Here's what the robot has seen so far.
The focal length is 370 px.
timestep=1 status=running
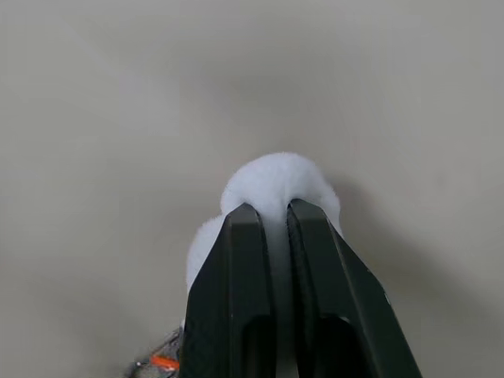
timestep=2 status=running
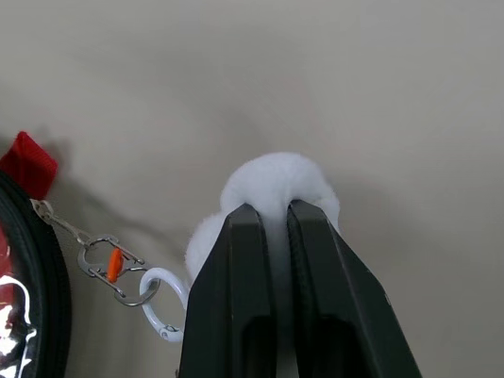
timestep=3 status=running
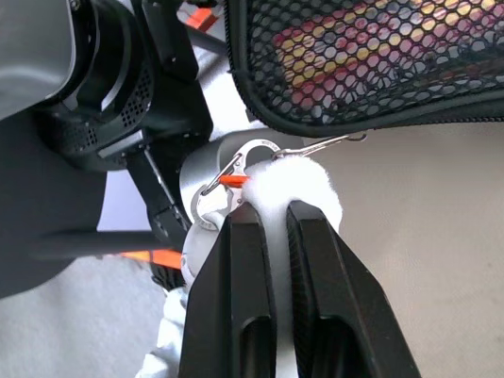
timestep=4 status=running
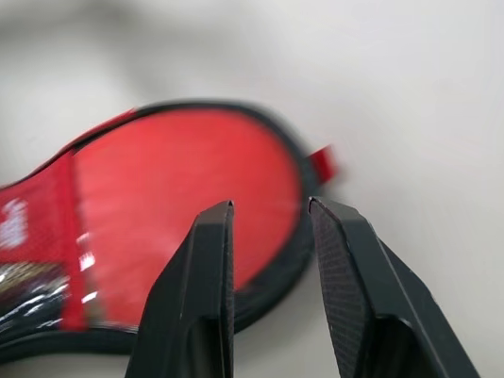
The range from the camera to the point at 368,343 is 6.3 centimetres.
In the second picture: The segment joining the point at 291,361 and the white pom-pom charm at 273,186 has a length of 3.8 centimetres.
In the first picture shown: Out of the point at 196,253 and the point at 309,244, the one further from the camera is the point at 196,253.
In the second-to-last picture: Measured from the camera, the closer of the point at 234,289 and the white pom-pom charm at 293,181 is the point at 234,289.
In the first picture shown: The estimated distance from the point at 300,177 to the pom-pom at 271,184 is 0.9 centimetres.
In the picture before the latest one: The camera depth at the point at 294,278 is 8.1 centimetres.
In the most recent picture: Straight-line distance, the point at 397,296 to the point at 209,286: 3.2 centimetres.
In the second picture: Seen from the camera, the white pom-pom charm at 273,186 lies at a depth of 8.9 centimetres.
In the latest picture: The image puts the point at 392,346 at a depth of 6.2 centimetres.
